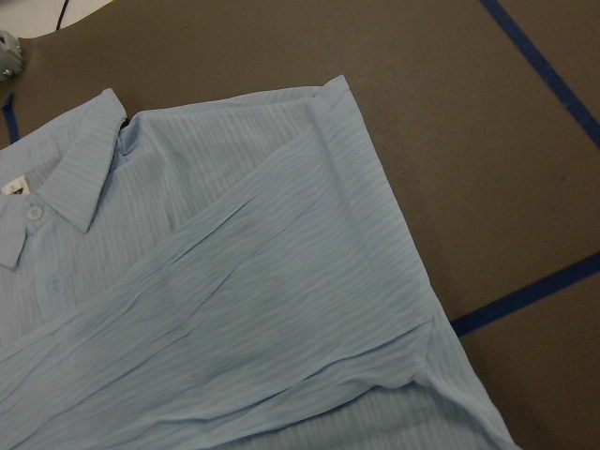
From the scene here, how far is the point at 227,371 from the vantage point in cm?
27.6

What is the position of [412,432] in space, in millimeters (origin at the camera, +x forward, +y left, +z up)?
(241, -62, -116)

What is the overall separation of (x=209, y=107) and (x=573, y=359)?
30.1cm

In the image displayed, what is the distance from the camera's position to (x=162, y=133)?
35.0 cm

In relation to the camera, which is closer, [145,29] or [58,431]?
[58,431]

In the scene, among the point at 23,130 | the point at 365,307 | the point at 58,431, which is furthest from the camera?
the point at 23,130

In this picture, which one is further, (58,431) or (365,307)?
(58,431)

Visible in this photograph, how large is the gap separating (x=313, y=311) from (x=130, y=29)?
313 millimetres

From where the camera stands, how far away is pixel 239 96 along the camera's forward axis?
345 millimetres

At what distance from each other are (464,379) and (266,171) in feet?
0.61

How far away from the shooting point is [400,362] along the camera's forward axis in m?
0.24

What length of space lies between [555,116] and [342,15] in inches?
6.92

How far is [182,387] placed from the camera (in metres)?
0.28

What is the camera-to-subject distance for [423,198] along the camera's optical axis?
0.929 feet

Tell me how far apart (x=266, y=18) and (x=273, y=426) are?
1.021 ft

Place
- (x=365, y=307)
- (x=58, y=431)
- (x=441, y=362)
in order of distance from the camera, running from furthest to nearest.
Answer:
(x=58, y=431) > (x=365, y=307) > (x=441, y=362)

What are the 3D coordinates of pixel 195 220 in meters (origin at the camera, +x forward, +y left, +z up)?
(0.317, 0.077, 0.002)

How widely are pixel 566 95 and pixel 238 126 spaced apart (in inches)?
8.97

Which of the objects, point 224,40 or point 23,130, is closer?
point 224,40

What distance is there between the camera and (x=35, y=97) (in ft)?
1.32

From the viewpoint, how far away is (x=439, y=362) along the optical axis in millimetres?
239

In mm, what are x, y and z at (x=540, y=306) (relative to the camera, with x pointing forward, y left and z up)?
(247, -136, -47)

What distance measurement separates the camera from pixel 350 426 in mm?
249
